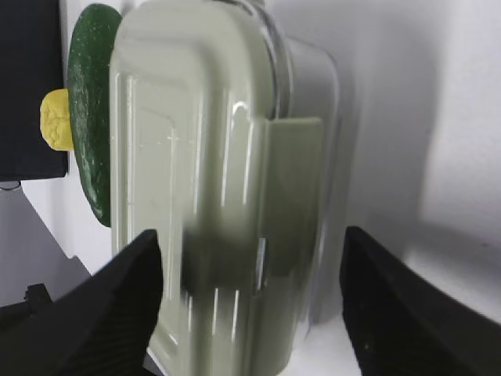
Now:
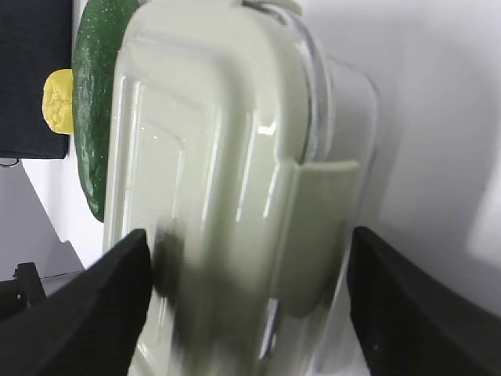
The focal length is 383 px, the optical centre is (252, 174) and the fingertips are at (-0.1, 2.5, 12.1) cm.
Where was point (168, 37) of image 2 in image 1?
[155, 33]
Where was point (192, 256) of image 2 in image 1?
[190, 221]
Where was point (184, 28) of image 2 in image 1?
[167, 23]
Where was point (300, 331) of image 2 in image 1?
[287, 284]
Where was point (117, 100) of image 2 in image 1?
[114, 96]
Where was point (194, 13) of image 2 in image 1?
[174, 10]
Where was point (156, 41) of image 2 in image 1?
[145, 37]
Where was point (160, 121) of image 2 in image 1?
[154, 104]
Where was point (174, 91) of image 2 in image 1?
[163, 76]
